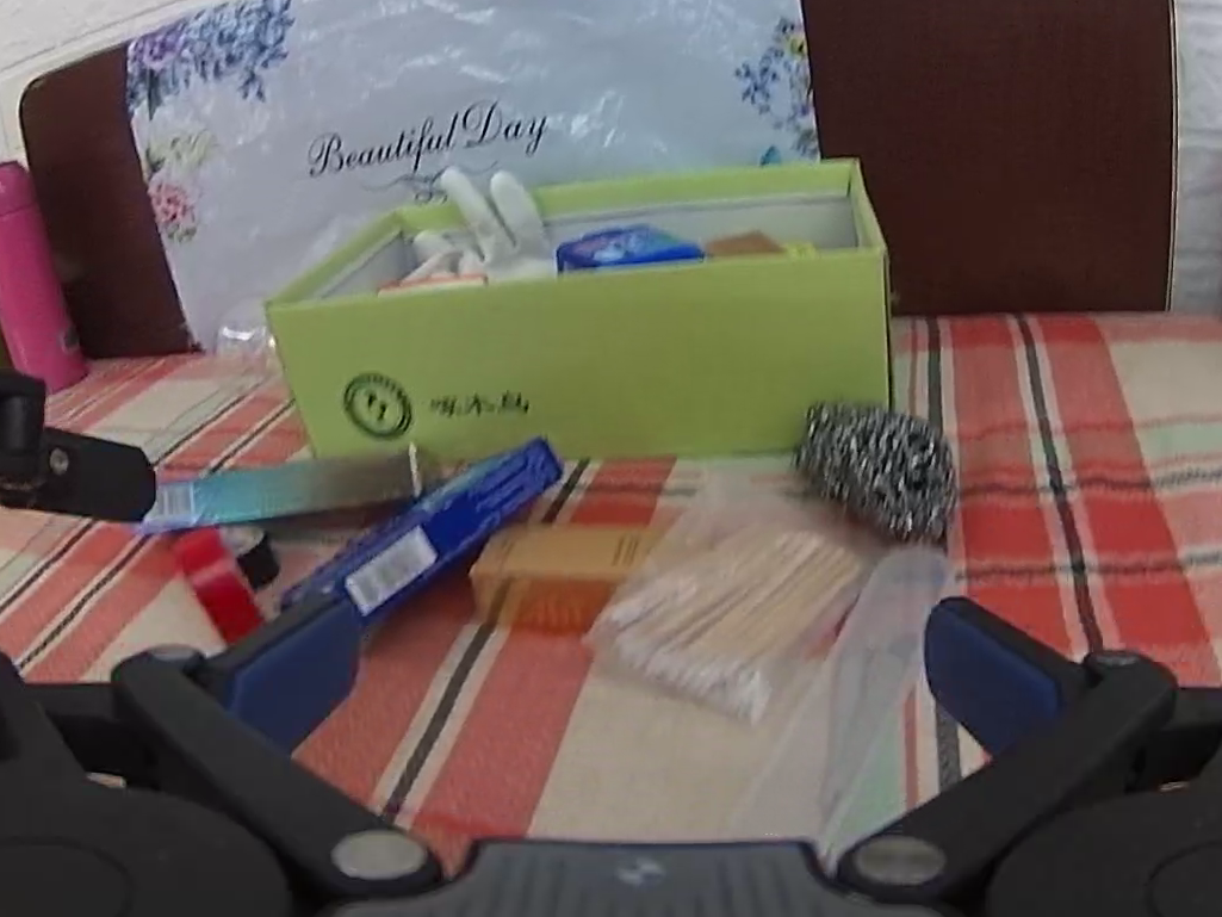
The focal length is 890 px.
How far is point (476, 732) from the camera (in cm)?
25.4
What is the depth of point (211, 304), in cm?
61.6
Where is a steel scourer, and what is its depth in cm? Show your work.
Position in the image: (875, 463)
Edge pixels: (859, 526), (898, 410)
Size in the image = √((898 − 859)² + (526 − 410)²) = 122 px
Actual size ≈ 4.5 cm
Distance = focal length × actual size / size in the image = 890 × 4.5 / 122 = 32.8 cm
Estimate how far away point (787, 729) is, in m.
0.241
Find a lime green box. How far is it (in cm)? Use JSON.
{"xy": [600, 363], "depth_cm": 36.9}
